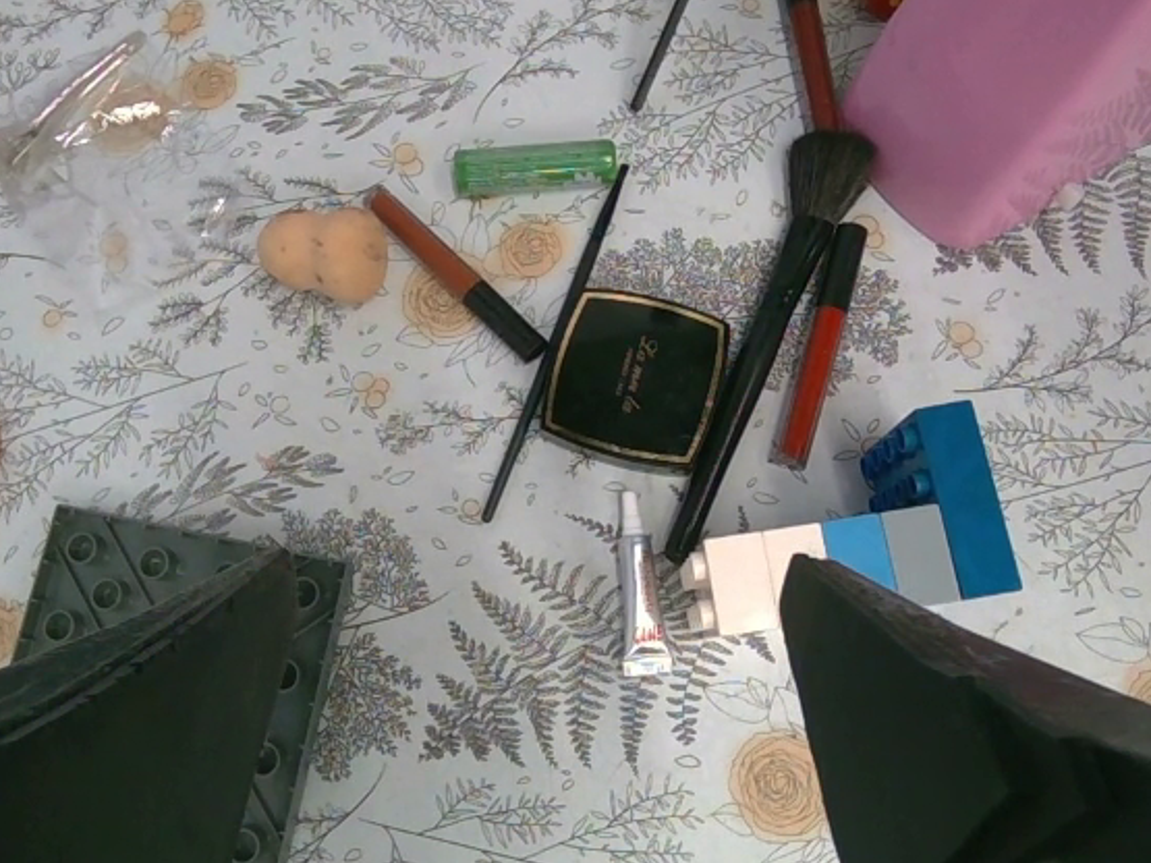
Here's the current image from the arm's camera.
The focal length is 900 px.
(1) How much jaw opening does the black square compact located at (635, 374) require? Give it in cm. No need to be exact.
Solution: Looks like 6 centimeters.
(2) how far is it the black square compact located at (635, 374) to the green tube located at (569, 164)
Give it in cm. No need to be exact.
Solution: My estimate is 10 centimeters.
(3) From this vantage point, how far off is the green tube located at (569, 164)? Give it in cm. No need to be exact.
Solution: About 37 centimeters from the camera.
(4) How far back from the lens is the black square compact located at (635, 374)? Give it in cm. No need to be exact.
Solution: Maybe 35 centimeters.
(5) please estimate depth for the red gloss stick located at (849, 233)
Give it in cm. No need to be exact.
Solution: It's 36 centimeters away.
